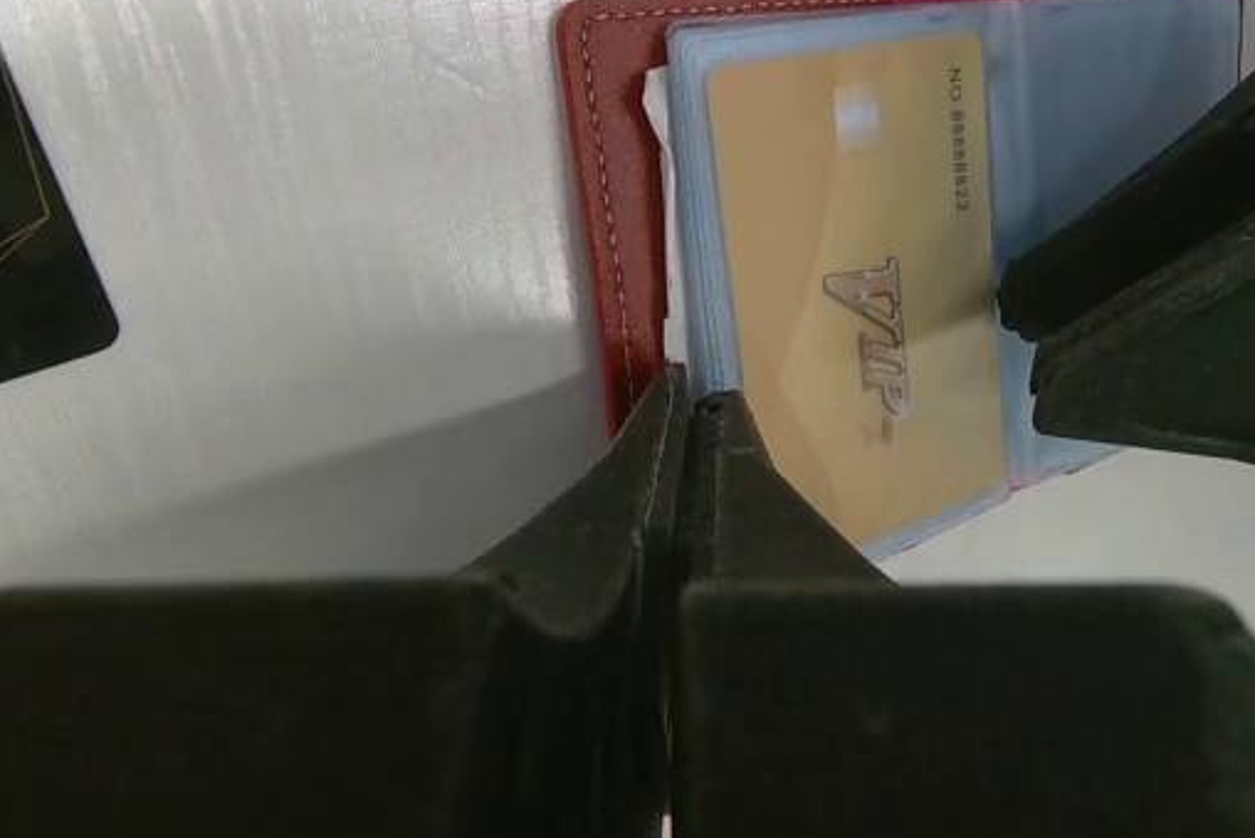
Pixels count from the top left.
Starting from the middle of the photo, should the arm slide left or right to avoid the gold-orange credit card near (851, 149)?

left

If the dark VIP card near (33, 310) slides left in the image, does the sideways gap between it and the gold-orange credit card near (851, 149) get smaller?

no

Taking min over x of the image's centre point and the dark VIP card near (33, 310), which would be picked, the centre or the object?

the object

